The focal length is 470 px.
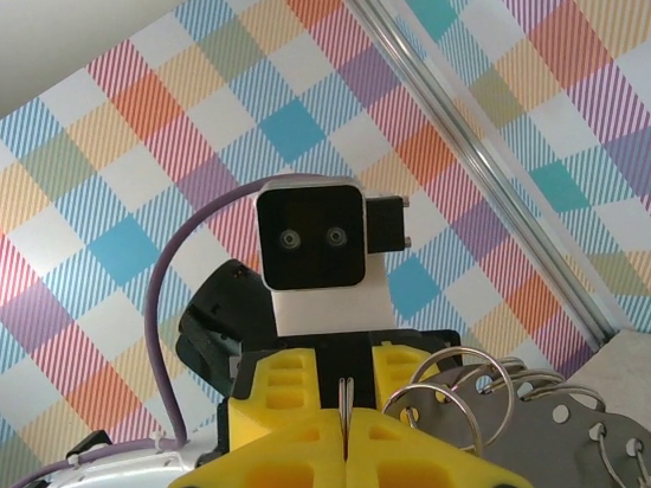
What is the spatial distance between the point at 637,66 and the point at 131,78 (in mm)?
734

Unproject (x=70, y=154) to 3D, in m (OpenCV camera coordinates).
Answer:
(-0.419, -0.147, 0.776)

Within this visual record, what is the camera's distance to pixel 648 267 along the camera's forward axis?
0.676 meters

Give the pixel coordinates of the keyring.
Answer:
(564,386)

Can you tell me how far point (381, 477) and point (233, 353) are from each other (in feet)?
0.652

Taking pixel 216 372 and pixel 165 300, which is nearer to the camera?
pixel 216 372

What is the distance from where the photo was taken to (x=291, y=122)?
829mm

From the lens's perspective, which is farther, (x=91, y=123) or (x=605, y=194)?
(x=91, y=123)

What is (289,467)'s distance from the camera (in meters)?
0.070

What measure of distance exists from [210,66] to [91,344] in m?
0.507

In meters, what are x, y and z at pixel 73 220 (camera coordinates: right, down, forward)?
(-0.412, -0.037, 0.771)

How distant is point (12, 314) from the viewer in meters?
0.749

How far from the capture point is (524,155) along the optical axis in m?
0.762

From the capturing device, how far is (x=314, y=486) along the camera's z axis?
6.5 centimetres

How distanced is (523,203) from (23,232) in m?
0.859

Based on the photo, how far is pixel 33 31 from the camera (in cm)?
213.7

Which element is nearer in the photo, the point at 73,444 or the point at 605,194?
the point at 605,194

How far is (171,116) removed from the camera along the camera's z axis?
0.802 metres
